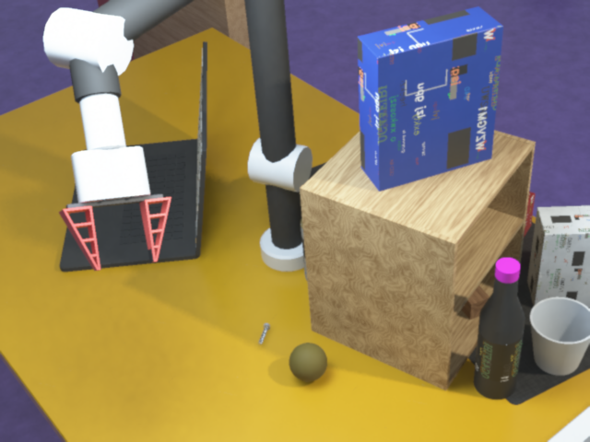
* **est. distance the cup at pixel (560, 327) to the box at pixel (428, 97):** 0.4 metres
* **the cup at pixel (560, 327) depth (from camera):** 1.3 metres
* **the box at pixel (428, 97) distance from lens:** 1.1 metres
